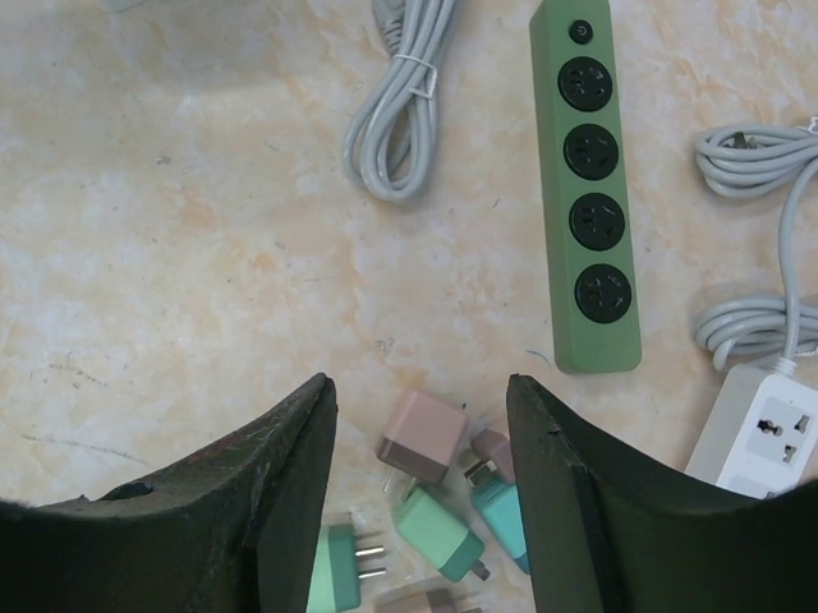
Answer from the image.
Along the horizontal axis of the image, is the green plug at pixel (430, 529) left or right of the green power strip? Left
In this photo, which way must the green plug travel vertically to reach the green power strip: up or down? Up
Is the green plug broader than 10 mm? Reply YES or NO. YES
